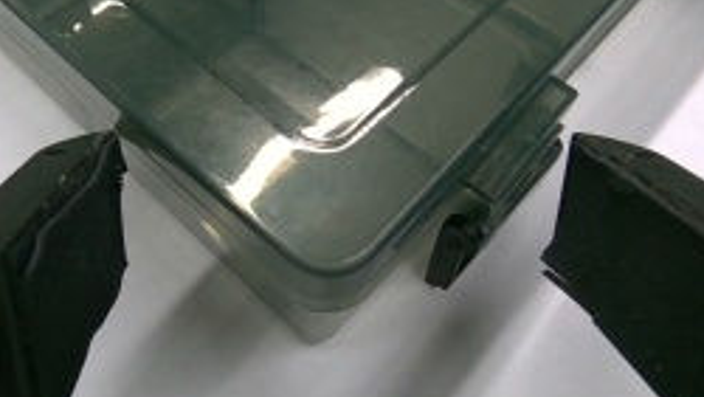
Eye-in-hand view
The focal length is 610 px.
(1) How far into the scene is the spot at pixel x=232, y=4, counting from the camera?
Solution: It's roughly 97 mm from the lens.
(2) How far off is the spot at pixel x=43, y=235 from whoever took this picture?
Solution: That's 69 mm.
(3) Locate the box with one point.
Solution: x=294, y=43
